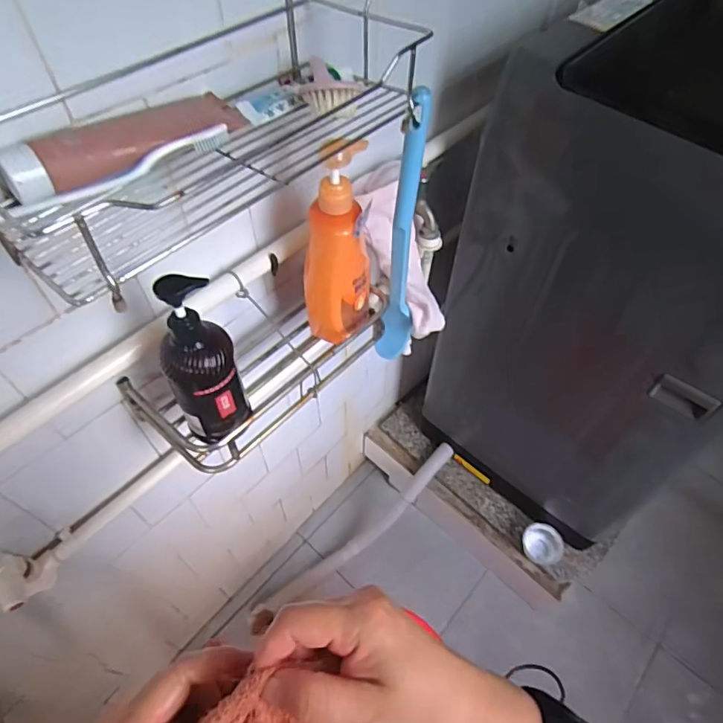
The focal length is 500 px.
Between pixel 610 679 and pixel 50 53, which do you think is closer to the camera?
pixel 50 53

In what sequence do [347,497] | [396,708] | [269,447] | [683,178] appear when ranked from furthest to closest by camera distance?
1. [347,497]
2. [269,447]
3. [683,178]
4. [396,708]

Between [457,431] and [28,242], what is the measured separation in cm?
99.6

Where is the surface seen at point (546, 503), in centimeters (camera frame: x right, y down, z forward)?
(42.6, 32.8, 115.7)

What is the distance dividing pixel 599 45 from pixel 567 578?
105.5 cm

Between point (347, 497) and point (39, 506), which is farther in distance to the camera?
point (347, 497)

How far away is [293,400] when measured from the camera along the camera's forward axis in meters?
0.608

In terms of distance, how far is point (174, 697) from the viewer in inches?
10.42

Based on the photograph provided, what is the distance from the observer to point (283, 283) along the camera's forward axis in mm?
697

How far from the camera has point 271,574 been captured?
128.2 centimetres

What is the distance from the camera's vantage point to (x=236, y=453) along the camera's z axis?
56.4cm

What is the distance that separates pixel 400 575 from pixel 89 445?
913mm

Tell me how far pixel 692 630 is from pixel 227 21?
1.569m

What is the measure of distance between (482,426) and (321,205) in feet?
2.423

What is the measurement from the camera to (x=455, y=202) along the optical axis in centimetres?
84.5

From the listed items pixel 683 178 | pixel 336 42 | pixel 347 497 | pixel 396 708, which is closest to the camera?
pixel 396 708

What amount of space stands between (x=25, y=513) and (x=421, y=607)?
95.9 cm

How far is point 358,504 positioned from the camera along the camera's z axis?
1.396 m

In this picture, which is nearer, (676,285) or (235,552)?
(676,285)

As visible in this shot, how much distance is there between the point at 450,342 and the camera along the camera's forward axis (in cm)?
101.8

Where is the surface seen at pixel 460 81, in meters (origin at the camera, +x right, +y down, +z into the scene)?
(0.149, -0.423, 0.758)

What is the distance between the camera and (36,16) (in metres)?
0.337

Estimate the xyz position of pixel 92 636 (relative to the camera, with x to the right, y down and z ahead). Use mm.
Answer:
(-441, 450, 823)
